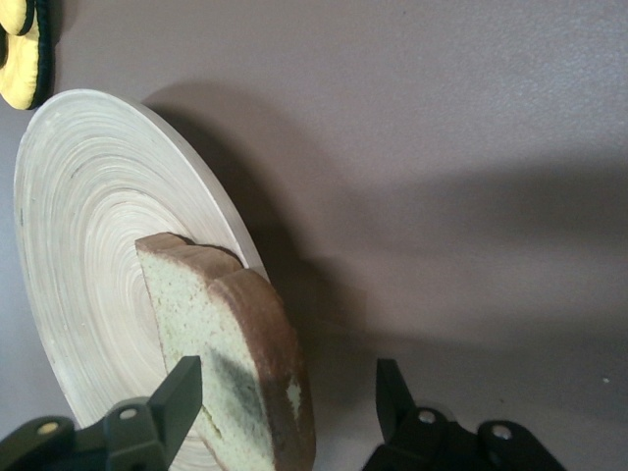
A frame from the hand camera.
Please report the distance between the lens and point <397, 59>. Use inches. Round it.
The depth is 6 inches.
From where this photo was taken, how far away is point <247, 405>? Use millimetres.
About 144 millimetres.
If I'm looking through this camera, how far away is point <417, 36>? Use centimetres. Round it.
14 centimetres.
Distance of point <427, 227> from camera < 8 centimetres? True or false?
False.
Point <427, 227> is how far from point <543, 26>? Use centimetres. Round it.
It comes to 8 centimetres.
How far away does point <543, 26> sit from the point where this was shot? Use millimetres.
About 117 millimetres.
